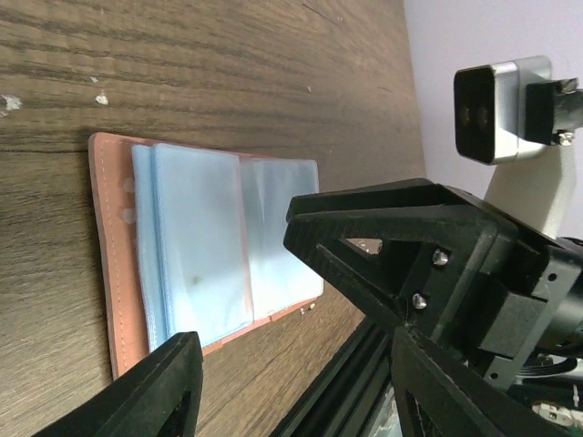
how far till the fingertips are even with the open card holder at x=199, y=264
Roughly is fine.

3in

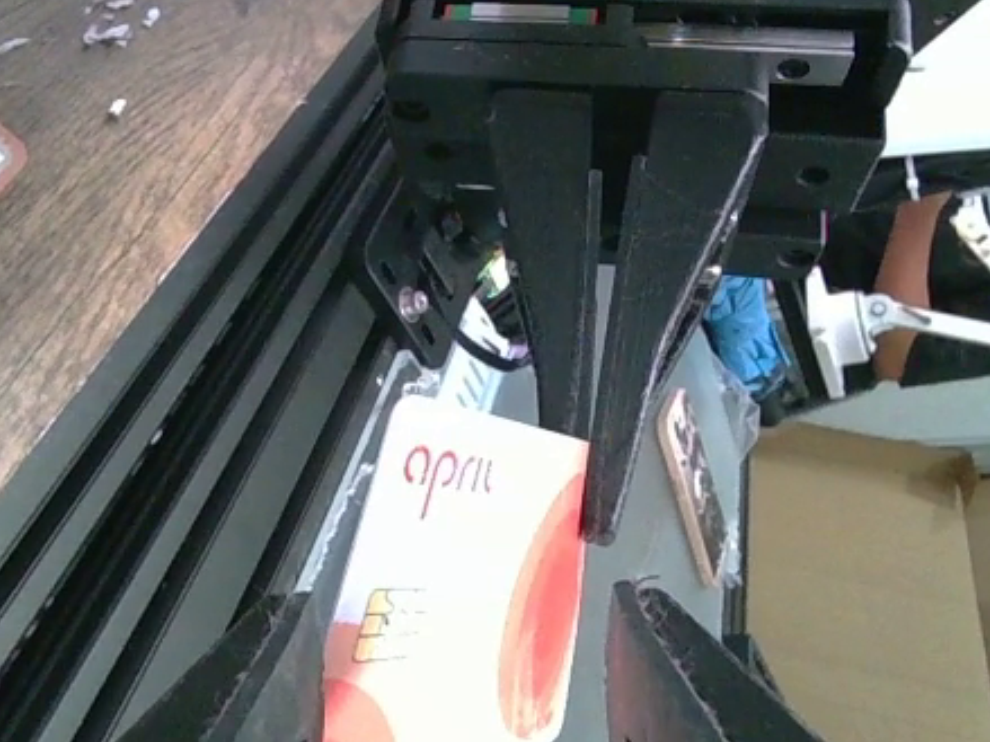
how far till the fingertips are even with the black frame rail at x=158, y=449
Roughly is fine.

6in

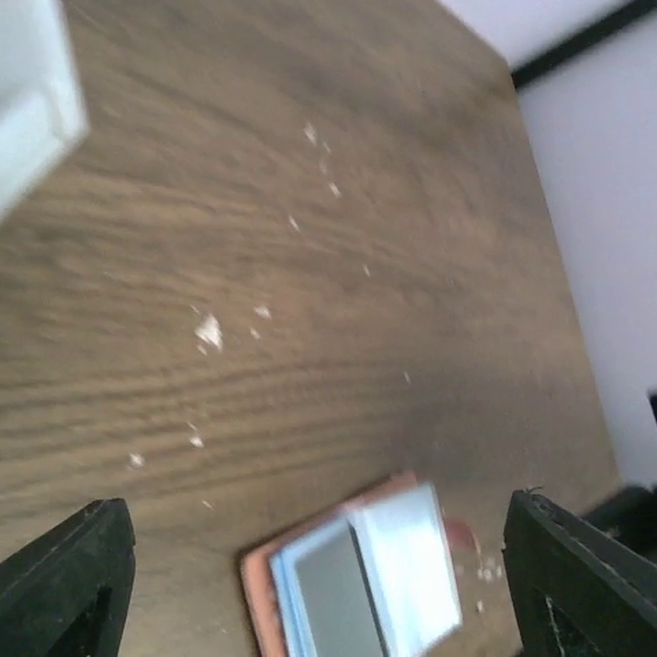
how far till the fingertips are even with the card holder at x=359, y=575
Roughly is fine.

6in

